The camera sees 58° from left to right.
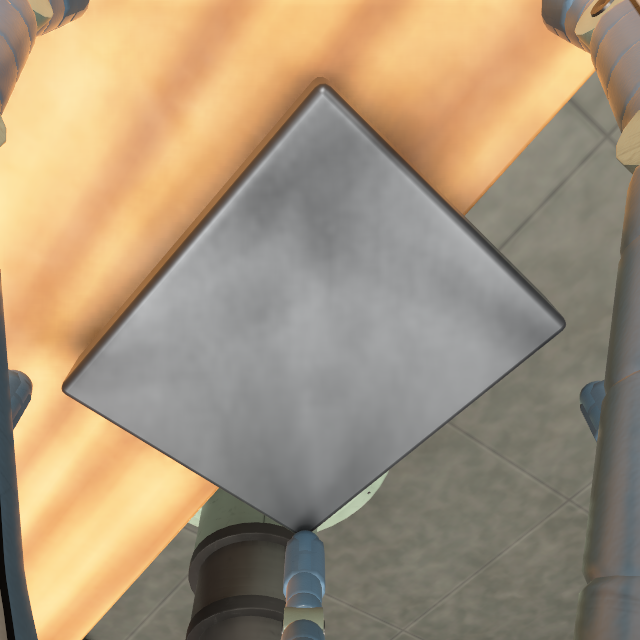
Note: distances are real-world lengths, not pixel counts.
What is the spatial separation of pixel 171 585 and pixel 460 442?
81.8cm

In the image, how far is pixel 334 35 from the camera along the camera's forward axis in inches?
6.41

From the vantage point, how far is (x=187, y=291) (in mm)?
174

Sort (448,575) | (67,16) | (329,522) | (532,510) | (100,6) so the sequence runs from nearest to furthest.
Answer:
1. (67,16)
2. (100,6)
3. (329,522)
4. (532,510)
5. (448,575)

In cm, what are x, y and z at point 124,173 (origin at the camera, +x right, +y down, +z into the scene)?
(-6.1, -4.5, 17.9)

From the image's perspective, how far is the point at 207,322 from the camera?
0.589 ft

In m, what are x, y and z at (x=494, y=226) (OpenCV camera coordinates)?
(0.315, -0.169, 1.039)

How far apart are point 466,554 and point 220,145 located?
1.483 meters

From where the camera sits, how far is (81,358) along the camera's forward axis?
0.192 meters

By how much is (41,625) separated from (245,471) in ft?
0.522

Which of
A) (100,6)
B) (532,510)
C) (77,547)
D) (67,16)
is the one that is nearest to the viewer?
(67,16)

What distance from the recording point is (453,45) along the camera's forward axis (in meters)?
0.165

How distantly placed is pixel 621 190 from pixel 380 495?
81.5cm

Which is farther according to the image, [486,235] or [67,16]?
[486,235]

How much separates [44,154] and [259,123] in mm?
66

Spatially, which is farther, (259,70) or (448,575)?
(448,575)

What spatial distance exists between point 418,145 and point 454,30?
0.107 ft

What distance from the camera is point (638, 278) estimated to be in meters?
0.056

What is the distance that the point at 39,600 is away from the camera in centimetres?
27.1

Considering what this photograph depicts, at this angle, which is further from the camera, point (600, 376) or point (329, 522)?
point (600, 376)

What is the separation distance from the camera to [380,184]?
16.1cm

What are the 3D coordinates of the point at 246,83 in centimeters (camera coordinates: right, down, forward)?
(-2.1, -6.9, 16.8)

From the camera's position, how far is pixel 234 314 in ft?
0.586
